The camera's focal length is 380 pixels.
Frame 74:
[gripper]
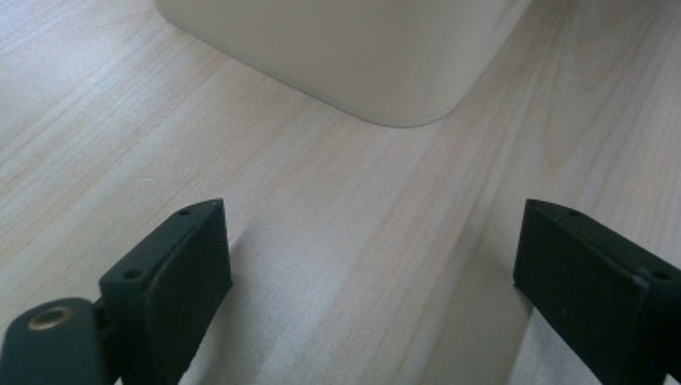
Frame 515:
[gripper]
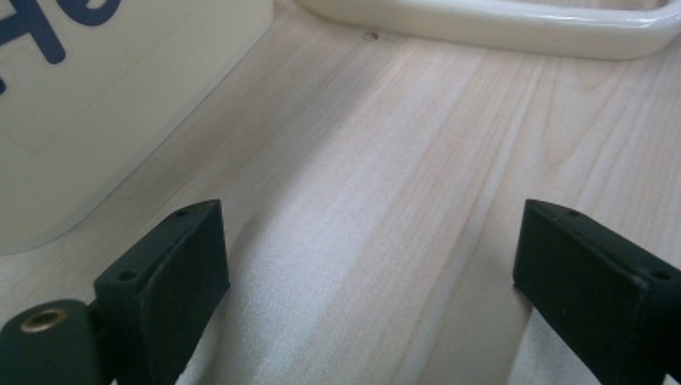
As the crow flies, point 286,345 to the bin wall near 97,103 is 7.9cm.
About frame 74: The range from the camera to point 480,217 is 11.5cm.
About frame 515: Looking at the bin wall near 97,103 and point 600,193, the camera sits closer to the bin wall near 97,103.
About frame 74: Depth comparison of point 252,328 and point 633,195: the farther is point 633,195.
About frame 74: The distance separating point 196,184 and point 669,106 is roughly 17.1cm.
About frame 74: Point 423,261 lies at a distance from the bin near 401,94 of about 5.4cm.
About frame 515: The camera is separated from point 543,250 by 7.9cm.
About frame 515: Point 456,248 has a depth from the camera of 10.8cm.
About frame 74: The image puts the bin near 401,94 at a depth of 12.4cm.
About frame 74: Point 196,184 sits 11.8cm from the camera.
